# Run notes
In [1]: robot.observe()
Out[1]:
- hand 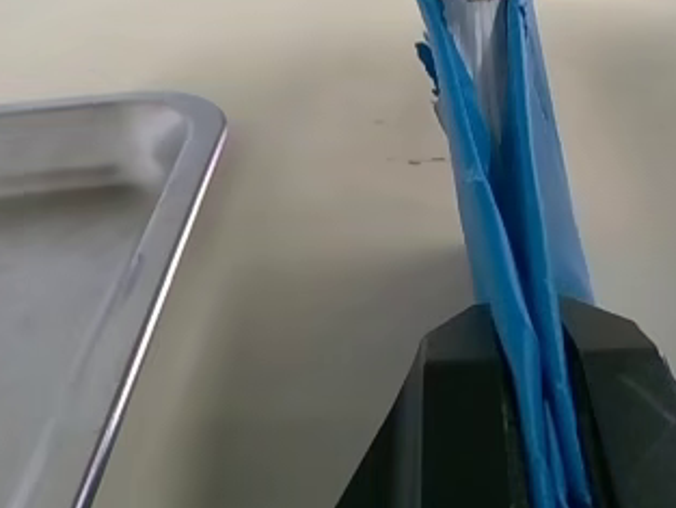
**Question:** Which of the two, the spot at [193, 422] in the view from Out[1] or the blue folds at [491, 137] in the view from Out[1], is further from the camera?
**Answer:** The spot at [193, 422] in the view from Out[1]

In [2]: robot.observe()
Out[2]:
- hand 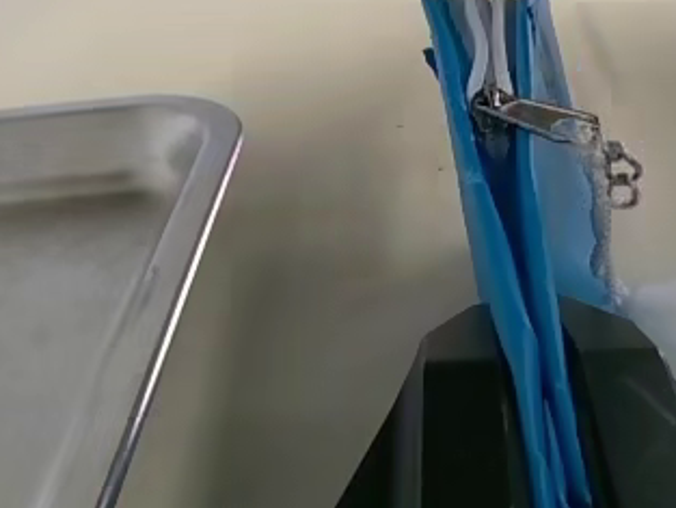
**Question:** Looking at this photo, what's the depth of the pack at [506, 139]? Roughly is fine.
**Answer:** 10 centimeters

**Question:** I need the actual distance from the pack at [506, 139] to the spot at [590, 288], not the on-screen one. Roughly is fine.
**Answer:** 2 centimeters

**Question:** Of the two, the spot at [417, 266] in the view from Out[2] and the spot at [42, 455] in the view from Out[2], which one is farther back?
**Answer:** The spot at [417, 266] in the view from Out[2]

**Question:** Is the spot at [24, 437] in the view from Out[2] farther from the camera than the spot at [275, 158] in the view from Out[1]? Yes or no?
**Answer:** No

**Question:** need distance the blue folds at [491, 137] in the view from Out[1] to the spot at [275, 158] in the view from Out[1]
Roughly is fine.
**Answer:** 18 centimeters

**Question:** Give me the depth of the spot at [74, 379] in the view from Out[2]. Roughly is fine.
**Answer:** 20 centimeters

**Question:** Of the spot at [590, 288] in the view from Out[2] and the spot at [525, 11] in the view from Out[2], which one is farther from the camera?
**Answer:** The spot at [525, 11] in the view from Out[2]

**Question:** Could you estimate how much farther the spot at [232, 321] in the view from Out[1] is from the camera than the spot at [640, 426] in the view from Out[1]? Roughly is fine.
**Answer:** 14 centimeters

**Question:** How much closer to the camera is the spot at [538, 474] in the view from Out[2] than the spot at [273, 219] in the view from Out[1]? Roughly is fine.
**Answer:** 18 centimeters

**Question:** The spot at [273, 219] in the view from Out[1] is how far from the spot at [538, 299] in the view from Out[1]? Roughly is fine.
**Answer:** 17 centimeters

